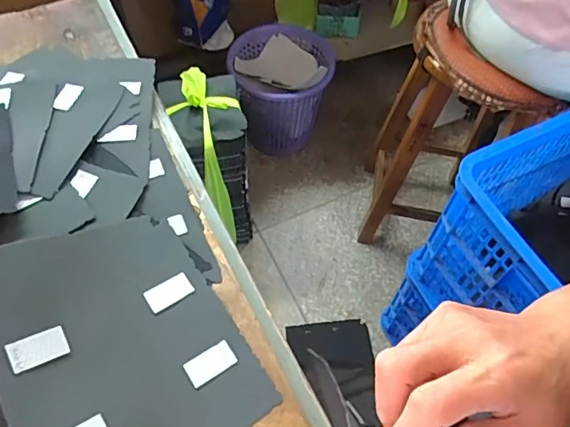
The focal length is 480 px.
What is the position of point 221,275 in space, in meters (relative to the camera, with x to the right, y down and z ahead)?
(-0.055, 0.053, 0.414)

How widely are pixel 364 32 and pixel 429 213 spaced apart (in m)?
0.681

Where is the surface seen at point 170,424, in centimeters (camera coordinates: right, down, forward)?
(-8.0, 14.8, 33.9)

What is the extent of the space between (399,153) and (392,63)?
0.634 m

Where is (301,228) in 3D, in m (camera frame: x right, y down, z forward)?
(0.046, 0.043, 1.363)

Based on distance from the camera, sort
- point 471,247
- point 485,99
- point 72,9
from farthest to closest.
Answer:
point 485,99
point 471,247
point 72,9

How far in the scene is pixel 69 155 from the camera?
1.504 feet

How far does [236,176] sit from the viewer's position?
107.7 centimetres

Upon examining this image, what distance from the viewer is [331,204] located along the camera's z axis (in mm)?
1400

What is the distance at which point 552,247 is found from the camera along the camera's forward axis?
0.926 metres

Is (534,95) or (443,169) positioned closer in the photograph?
(534,95)

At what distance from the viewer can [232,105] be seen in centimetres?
104.3

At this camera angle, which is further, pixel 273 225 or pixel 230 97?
pixel 273 225

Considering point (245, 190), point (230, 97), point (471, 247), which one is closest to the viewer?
point (471, 247)

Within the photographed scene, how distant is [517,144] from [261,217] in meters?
0.804

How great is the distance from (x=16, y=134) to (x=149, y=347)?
259mm

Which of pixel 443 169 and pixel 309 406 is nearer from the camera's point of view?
pixel 309 406

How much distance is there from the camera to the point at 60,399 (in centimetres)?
31.9

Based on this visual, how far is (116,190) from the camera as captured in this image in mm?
443

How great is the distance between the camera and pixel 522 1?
68.7 cm

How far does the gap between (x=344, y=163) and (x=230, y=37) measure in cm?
53.5

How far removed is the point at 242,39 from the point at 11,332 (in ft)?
4.206

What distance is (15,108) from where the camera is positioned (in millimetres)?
497
